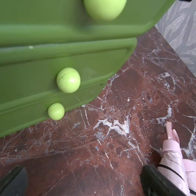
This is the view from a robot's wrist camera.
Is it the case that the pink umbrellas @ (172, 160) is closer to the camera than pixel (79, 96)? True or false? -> false
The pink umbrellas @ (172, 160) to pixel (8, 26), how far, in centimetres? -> 28.1
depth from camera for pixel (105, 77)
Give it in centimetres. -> 18.6
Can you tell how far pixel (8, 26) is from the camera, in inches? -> 2.6
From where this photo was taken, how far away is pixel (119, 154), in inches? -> 9.5
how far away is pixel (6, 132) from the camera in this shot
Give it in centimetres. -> 15.9
